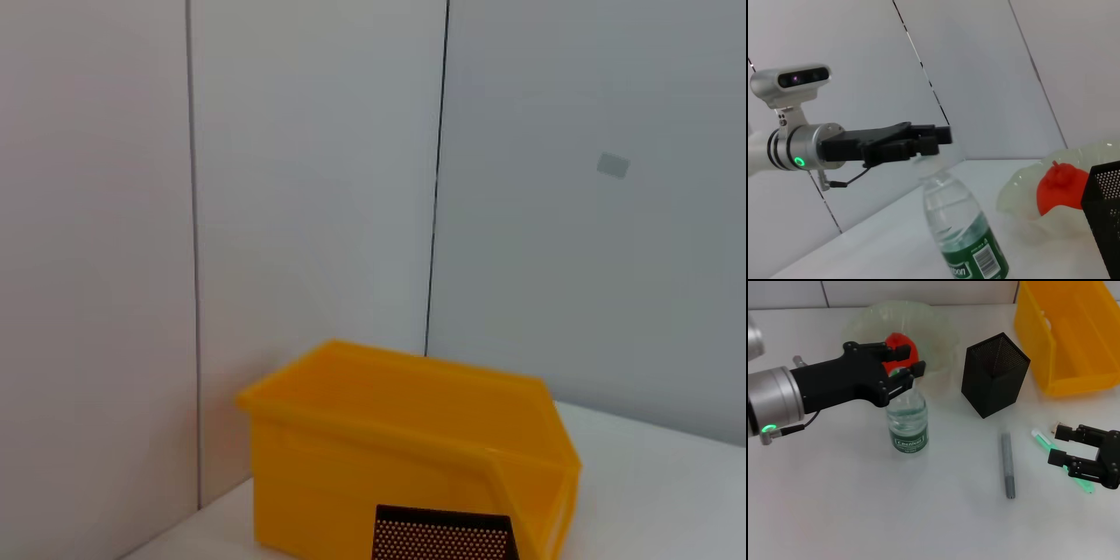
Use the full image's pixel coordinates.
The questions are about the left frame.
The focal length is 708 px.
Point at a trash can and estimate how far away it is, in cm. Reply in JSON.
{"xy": [408, 436], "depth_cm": 43.8}
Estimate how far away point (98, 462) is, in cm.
46.4
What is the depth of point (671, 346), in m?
0.75
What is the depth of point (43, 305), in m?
0.41
